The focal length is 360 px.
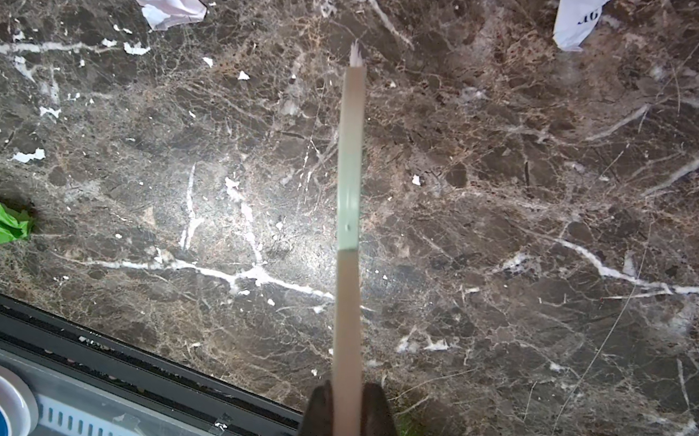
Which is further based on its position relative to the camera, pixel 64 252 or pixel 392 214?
pixel 64 252

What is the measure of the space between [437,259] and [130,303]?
0.277 meters

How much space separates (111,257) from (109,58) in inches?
6.22

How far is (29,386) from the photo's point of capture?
36.4 centimetres

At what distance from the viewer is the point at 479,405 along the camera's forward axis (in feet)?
1.052

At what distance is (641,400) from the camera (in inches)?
11.95

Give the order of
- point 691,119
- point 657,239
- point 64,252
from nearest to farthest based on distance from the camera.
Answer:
point 691,119
point 657,239
point 64,252

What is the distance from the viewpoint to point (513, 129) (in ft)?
0.839

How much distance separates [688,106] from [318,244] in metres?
0.272

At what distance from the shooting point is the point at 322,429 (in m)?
0.079

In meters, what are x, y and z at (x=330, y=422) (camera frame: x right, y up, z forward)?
(-0.004, -0.042, 0.082)

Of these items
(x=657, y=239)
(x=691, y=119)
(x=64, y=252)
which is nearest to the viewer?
(x=691, y=119)

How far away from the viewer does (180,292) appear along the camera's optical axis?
32.1 cm

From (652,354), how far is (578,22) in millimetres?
244

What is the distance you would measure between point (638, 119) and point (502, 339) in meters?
0.180

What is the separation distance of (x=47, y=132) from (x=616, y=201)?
0.449 metres

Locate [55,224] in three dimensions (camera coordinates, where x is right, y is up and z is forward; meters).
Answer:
(-0.262, -0.005, 0.315)

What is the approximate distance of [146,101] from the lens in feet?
0.907

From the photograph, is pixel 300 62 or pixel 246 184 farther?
pixel 246 184

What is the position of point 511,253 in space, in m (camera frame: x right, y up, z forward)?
(0.124, -0.025, 0.281)

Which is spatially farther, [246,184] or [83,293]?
[83,293]

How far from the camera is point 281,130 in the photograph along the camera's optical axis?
10.73 inches

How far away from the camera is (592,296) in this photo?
0.930 feet
